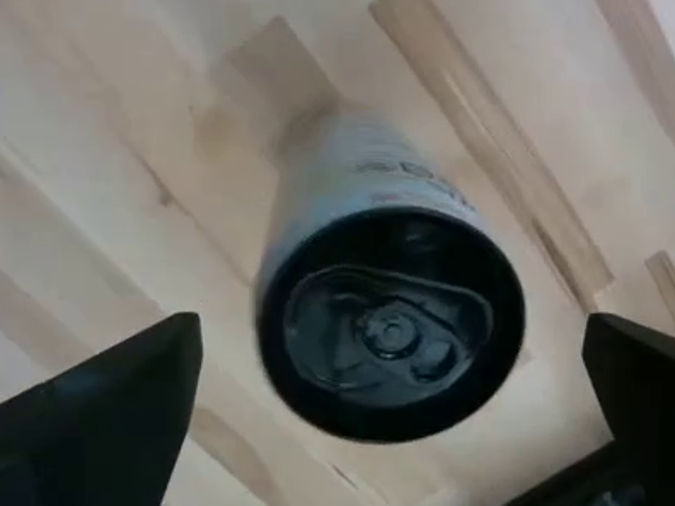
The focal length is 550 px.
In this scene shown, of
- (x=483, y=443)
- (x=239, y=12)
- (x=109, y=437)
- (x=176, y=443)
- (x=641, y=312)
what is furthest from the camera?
(x=483, y=443)

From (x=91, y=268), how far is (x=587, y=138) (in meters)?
0.24

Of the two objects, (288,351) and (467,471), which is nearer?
(288,351)

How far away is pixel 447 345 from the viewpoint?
113 millimetres

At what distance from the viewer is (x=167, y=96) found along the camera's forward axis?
0.784ft

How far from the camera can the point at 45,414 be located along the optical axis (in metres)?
0.07

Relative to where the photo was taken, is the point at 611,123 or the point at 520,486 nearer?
the point at 611,123

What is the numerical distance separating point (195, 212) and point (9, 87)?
0.09 metres

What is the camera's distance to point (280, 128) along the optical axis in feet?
0.81

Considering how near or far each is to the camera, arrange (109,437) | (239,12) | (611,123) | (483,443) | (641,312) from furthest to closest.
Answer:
1. (483,443)
2. (641,312)
3. (611,123)
4. (239,12)
5. (109,437)

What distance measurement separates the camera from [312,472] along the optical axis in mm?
320

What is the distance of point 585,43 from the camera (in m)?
0.24

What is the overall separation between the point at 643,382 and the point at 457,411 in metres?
0.04

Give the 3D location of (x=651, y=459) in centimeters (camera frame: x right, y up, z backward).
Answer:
(5.0, -3.3, -8.7)

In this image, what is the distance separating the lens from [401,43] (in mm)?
234

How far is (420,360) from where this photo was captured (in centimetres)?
11.4

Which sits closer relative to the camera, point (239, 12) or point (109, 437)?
point (109, 437)

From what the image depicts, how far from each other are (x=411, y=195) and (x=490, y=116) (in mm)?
159

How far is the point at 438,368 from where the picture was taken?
0.12 m

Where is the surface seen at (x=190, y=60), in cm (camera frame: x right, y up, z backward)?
(-6.2, 8.1, -23.4)

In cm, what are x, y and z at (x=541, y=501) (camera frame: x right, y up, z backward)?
(11.9, -14.5, -31.8)

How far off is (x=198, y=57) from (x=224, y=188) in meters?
0.06

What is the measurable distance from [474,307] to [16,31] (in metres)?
0.22
